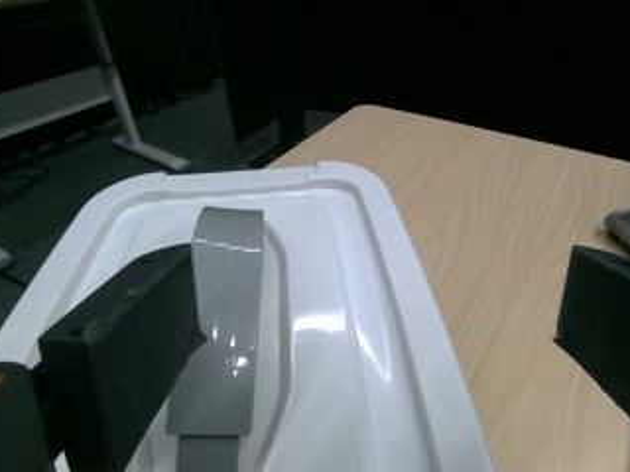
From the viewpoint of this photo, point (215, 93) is 261.2 centimetres away.
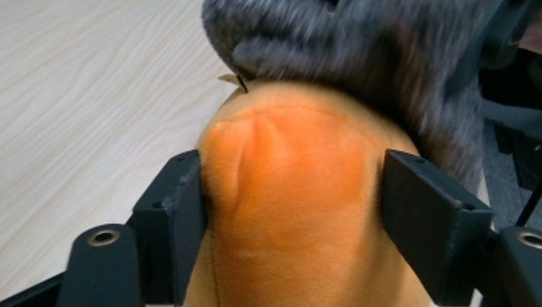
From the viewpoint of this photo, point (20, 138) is 24.6 centimetres away.
